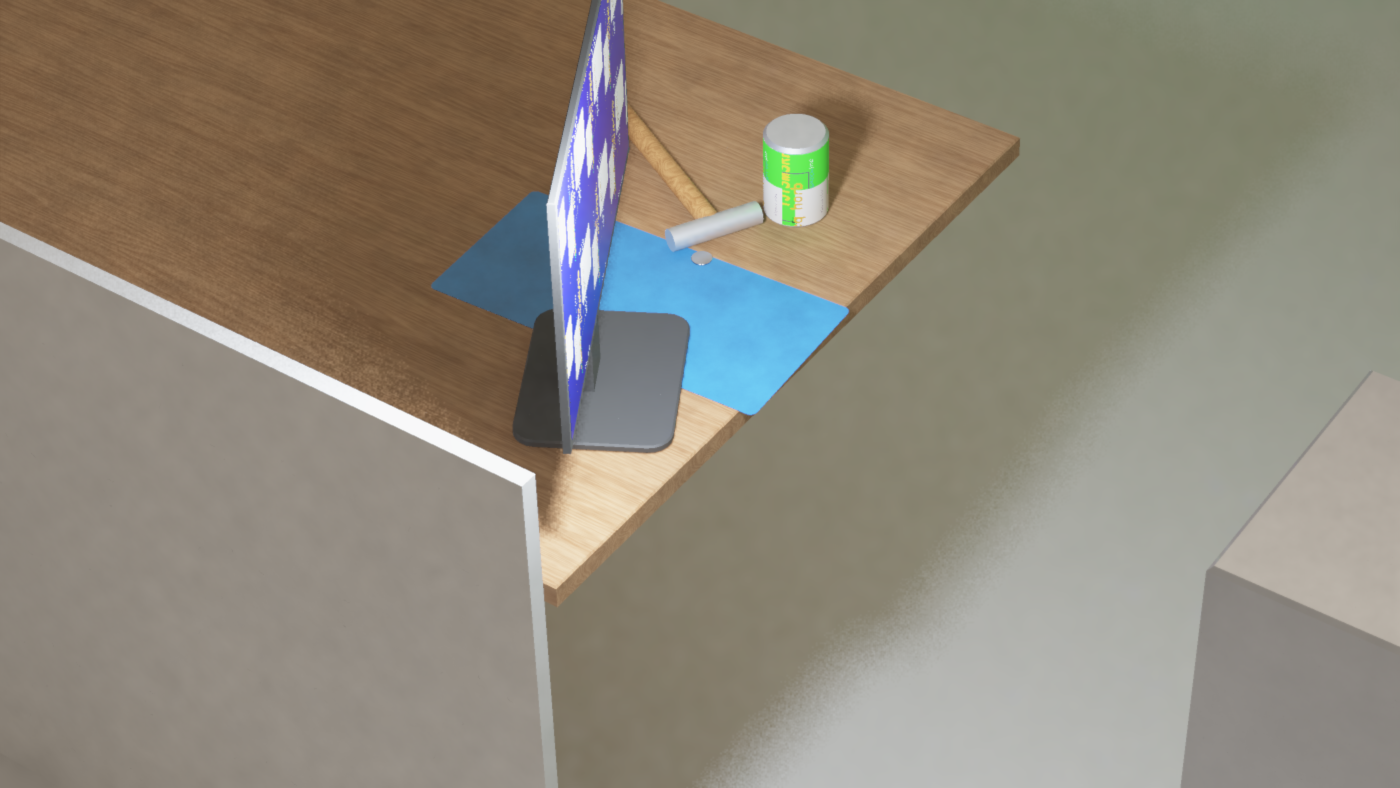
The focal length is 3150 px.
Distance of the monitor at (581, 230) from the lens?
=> 3.08 m
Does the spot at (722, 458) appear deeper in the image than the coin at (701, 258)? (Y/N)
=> Y
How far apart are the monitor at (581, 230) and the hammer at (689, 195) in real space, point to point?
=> 0.50 m
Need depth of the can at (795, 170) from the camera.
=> 3.50 m
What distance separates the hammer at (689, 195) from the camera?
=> 3.57 m
